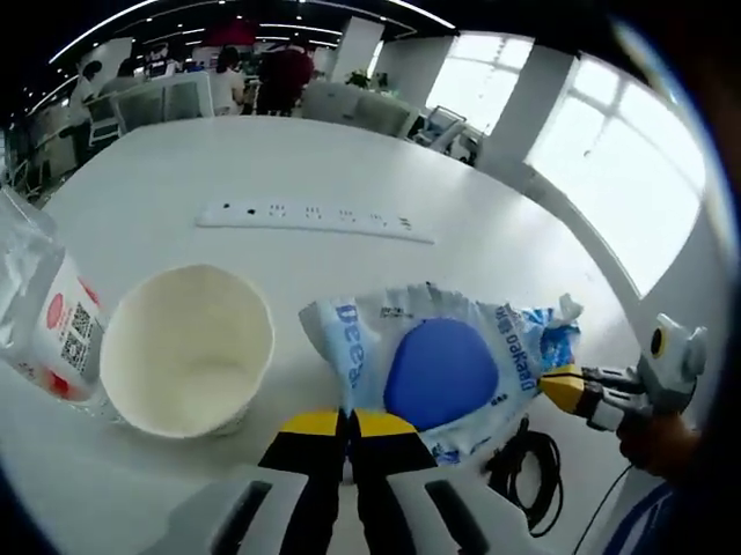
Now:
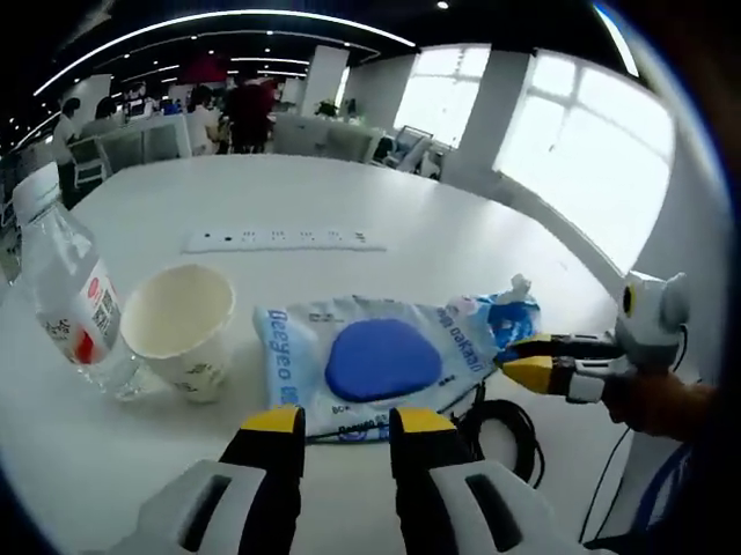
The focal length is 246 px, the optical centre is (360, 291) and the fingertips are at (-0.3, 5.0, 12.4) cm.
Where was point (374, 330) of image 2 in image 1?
[441, 332]
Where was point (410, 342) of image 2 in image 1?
[472, 351]
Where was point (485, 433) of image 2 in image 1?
[522, 470]
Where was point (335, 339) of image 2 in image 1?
[400, 341]
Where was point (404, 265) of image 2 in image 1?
[453, 261]
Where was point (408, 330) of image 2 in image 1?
[472, 335]
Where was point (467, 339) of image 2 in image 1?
[523, 350]
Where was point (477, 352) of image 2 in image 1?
[531, 365]
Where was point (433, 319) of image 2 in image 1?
[492, 323]
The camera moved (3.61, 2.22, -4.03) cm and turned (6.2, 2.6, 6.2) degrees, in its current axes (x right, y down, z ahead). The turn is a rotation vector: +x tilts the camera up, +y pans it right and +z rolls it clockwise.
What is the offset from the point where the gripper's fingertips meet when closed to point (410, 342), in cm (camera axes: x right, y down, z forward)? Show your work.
In image 1: (472, 351)
Lens distortion: too large to triangulate
Estimated depth ≈ 22.0 cm
Right of the camera ≈ 4.6 cm
Down from the camera ≈ 4.7 cm
From the fingertips = (right, down, depth) - fingertips = (4.6, 4.7, 22.0) - (-0.3, 5.0, 12.4) = (4.9, -0.3, 9.6) cm
Is that point where the fingertips would close? no
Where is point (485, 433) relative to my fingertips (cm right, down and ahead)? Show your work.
In image 1: (522, 470)
Lens distortion: too large to triangulate
Estimated depth ≈ 17.3 cm
Right of the camera ≈ 11.3 cm
Down from the camera ≈ 12.8 cm
From the fingertips = (right, down, depth) - fingertips = (11.3, 12.8, 17.3) - (-0.3, 5.0, 12.4) = (11.6, 7.8, 4.9) cm
Is that point where the fingertips would close? no
